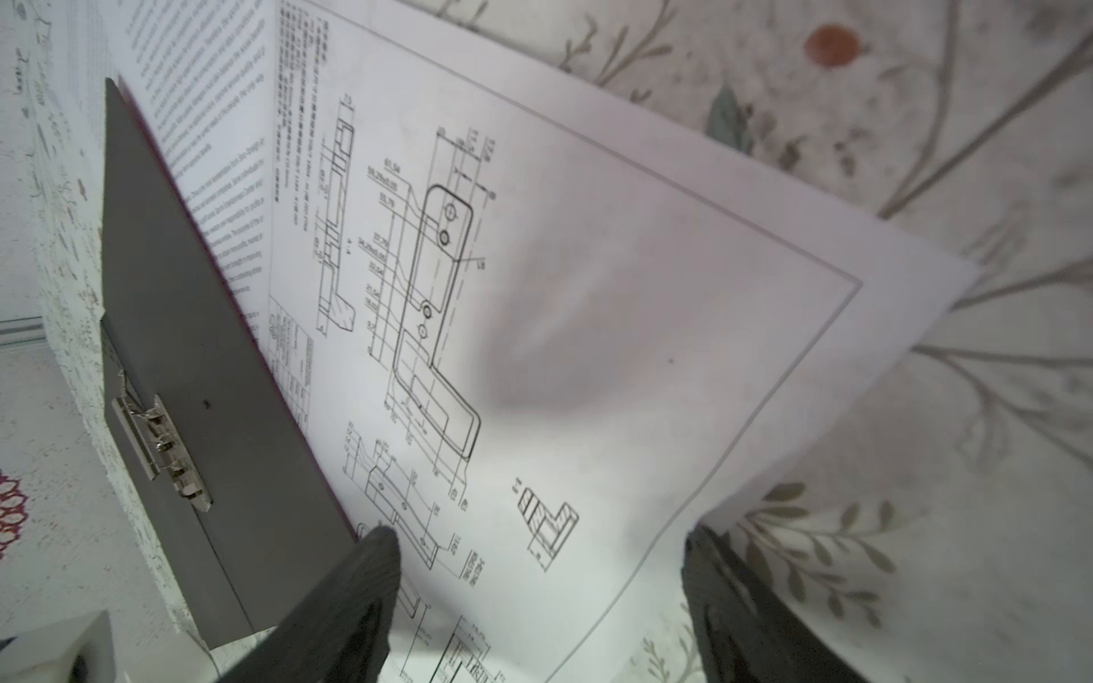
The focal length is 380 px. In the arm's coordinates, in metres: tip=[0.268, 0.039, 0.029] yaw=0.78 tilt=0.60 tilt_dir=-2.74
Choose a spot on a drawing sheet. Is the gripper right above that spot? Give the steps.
Drawing sheet: pixel (578, 316)
Going straight down, the gripper lands at: (579, 498)
Gap right in the image ≈ -0.001 m
Gap up in the image ≈ 0.052 m
Image right, in the arm's axes = (cos(yaw), sin(yaw)) = (cos(0.78), sin(0.78)) = (0.711, 0.703)
Image up, in the arm's axes = (-sin(yaw), cos(yaw)) = (-0.703, 0.711)
Move = gap right × image right + gap up × image up = -0.001 × (0.711, 0.703) + 0.052 × (-0.703, 0.711) = (-0.037, 0.036) m
Target = tip + move = (0.268, 0.039) + (-0.037, 0.036) = (0.231, 0.075) m
Distance to move = √((-0.037)² + 0.036²) = 0.052 m
Lined up (within 0.02 m)? 0.052 ≥ 0.02, so no
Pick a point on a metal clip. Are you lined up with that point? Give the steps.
Metal clip: pixel (150, 428)
Going straight down, the gripper lands at: (579, 498)
Gap right in the image ≈ -0.393 m
Gap up in the image ≈ -0.083 m, ignoring height (the point only appears above the landing spot because of the viewpoint)
Image right, in the arm's axes = (cos(yaw), sin(yaw)) = (cos(0.78), sin(0.78)) = (0.711, 0.703)
Image up, in the arm's axes = (-sin(yaw), cos(yaw)) = (-0.703, 0.711)
Move = gap right × image right + gap up × image up = -0.393 × (0.711, 0.703) + (-0.083) × (-0.703, 0.711) = (-0.221, -0.335) m
Target = tip + move = (0.268, 0.039) + (-0.221, -0.335) = (0.047, -0.296) m
Distance to move = √((-0.221)² + (-0.335)²) = 0.401 m
Lined up (within 0.02 m)? 0.401 ≥ 0.02, so no
